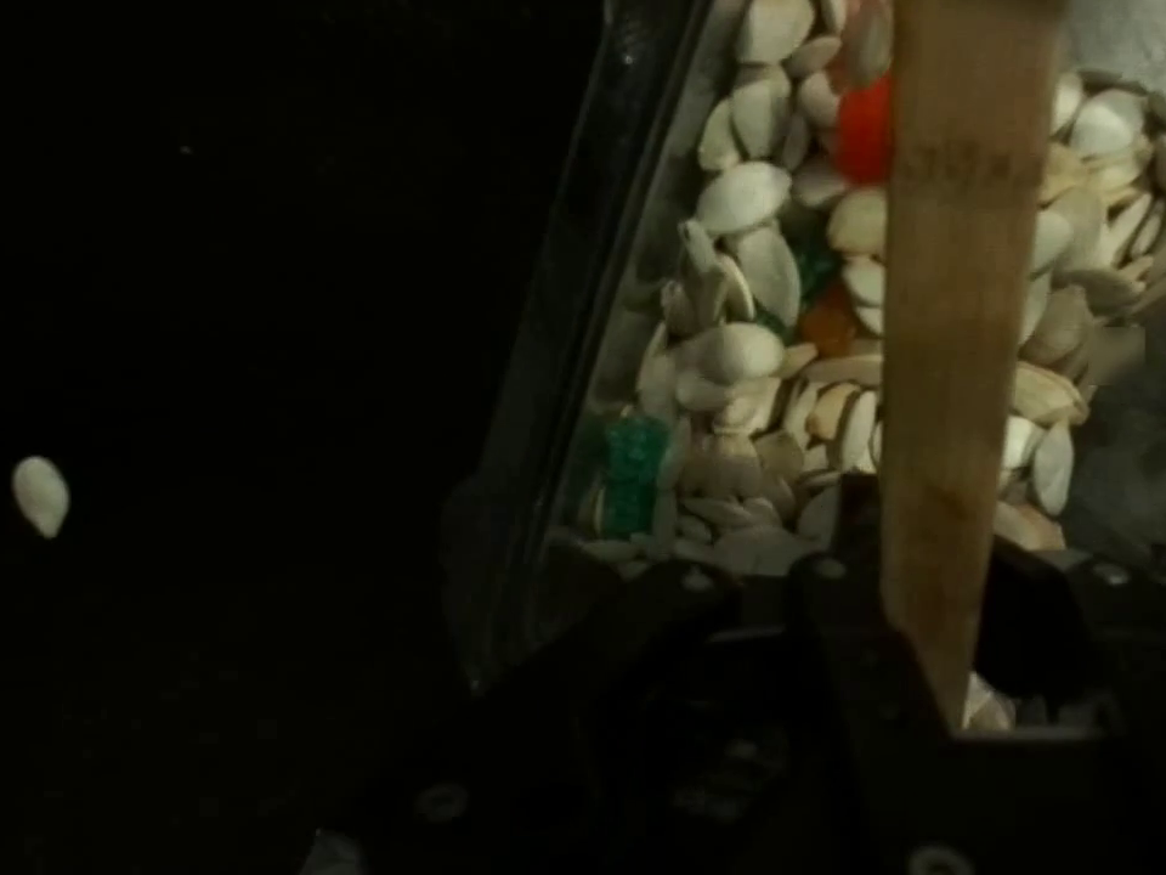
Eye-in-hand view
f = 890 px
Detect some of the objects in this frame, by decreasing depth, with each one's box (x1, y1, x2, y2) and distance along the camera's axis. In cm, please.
- white pumpkin seed: [833, 391, 877, 470], 19.6 cm
- white pumpkin seed: [1031, 420, 1074, 516], 19.6 cm
- white pumpkin seed: [808, 383, 860, 441], 19.6 cm
- orange candy: [798, 282, 860, 357], 18.6 cm
- white pumpkin seed: [1069, 89, 1145, 157], 18.4 cm
- white pumpkin seed: [1052, 72, 1085, 136], 18.4 cm
- white pumpkin seed: [696, 162, 791, 236], 17.7 cm
- white pumpkin seed: [697, 100, 742, 173], 17.5 cm
- white pumpkin seed: [842, 255, 885, 307], 17.4 cm
- white pumpkin seed: [797, 70, 839, 131], 17.2 cm
- white pumpkin seed: [730, 66, 792, 159], 17.2 cm
- red candy: [834, 74, 893, 185], 17.2 cm
- white pumpkin seed: [785, 35, 842, 79], 17.1 cm
- white pumpkin seed: [827, 187, 888, 259], 17.1 cm

